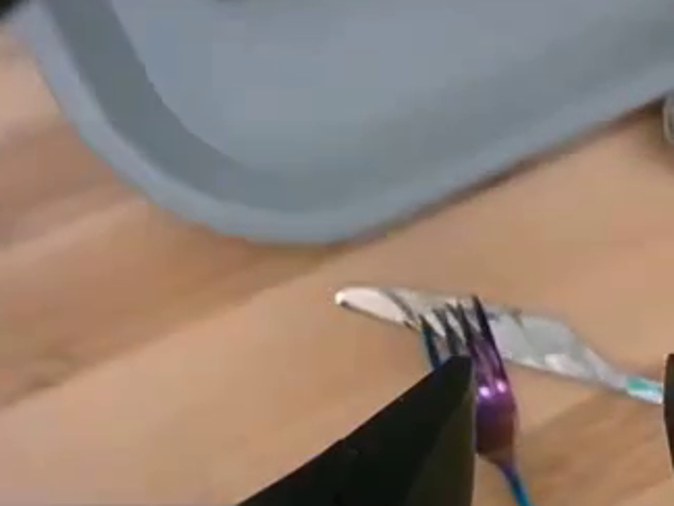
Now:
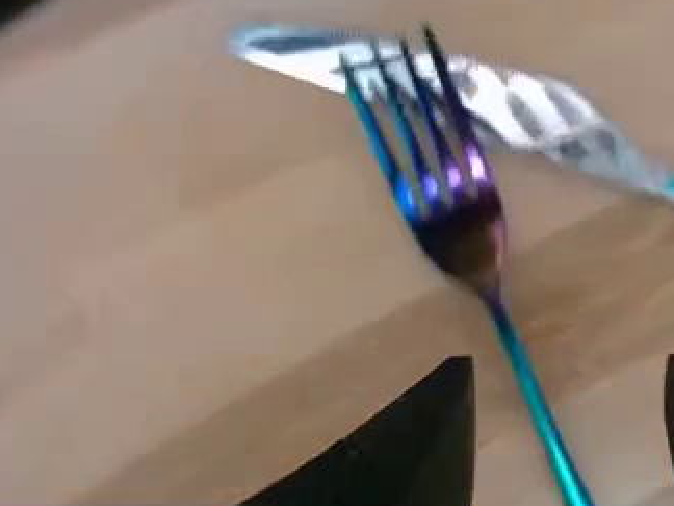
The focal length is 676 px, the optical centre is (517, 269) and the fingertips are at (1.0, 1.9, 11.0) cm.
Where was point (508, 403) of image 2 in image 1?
out of view
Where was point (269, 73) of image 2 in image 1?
[359, 315]
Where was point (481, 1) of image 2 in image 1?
[504, 270]
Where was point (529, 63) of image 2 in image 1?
[534, 308]
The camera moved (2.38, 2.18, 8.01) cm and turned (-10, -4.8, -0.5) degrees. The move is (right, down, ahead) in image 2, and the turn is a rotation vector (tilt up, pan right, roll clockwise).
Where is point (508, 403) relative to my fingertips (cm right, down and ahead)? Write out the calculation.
Match in image 1: out of view, so can't triangulate
Depth: about 19.0 cm
Right of the camera = (x - centre x) * depth / focal length = (508 - 517) * 19.0 / 676 = -0.3 cm
Down from the camera = (y - centre y) * depth / focal length = (403 - 269) * 19.0 / 676 = 3.8 cm
From the fingertips = (right, down, depth) - fingertips = (-0.3, 3.8, 19.0) - (1.0, 1.9, 11.0) = (-1.3, 1.9, 8.0) cm
If I closed now, would that point be between the fingertips? no
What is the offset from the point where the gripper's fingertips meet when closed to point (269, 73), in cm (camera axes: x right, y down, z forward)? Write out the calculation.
Match in image 1: (359, 315)
Lens distortion: small
Without the rotation = (359, 315) rotated by (10, 4.8, 0.5) degrees = (418, 196)
Parallax in x = 418 - 269 = 149 px
Pixels from centre = 418 - 517 = -99 px
Depth = (focal length * move right - pixels from centre * move ahead) / parallax = (676 * 2.38 - (-99) * 8.01) / 149 = (1608.88 - (-792.99)) / 149 = 2401.87 / 149 = 16.1 cm
Right of the camera = (x - centre x) * depth / focal length = (269 - 517) * 16.1 / 676 = -5.9 cm
Down from the camera = (y - centre y) * depth / focal length = (73 - 269) * 16.1 / 676 = -4.7 cm
From the fingertips = (right, down, depth) - fingertips = (-5.9, -4.7, 16.1) - (1.0, 1.9, 11.0) = (-6.9, -6.6, 5.1) cm
If I closed now, would that point be between the fingertips? no
